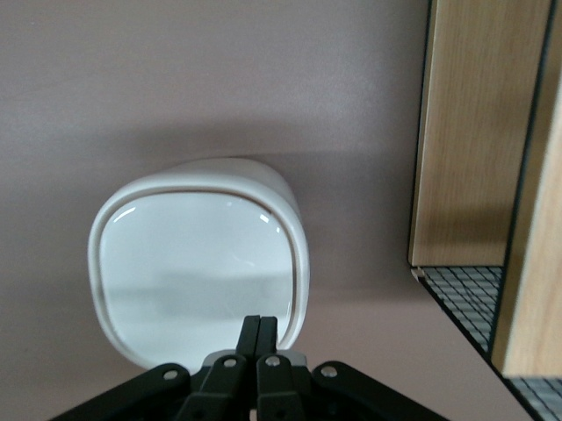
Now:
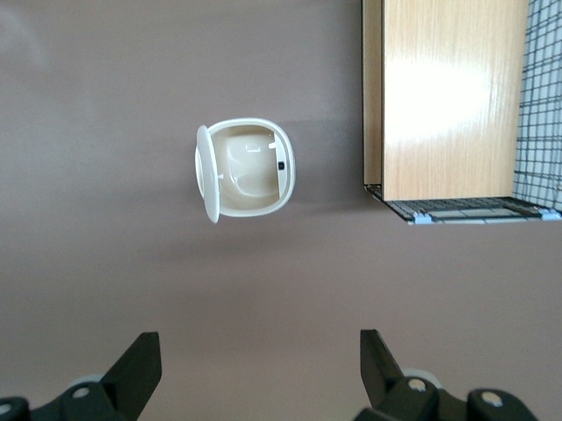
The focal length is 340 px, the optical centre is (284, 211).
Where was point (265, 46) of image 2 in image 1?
[245, 9]
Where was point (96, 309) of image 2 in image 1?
out of view
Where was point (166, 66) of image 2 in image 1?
[52, 37]
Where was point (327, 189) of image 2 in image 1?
[347, 267]
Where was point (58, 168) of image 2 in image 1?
out of view
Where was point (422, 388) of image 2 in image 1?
on the gripper
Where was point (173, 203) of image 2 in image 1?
[82, 281]
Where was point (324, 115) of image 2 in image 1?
[349, 143]
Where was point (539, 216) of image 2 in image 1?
out of view
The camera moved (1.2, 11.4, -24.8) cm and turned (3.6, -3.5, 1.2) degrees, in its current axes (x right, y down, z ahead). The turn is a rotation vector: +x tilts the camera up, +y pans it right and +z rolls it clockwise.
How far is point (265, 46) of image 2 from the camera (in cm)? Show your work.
Match in image 1: (245, 9)
Lens distortion: small
Corrected for the turn = (245, 9) rotated by (-3.6, 3.5, -1.2) degrees = (263, 38)
Disparity in y = 38 - 46 = -8 px, too small to triangulate
Depth ≈ 54.1 cm
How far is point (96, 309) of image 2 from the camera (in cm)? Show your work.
Match in image 1: out of view, so can't triangulate
Depth ≈ 65.7 cm
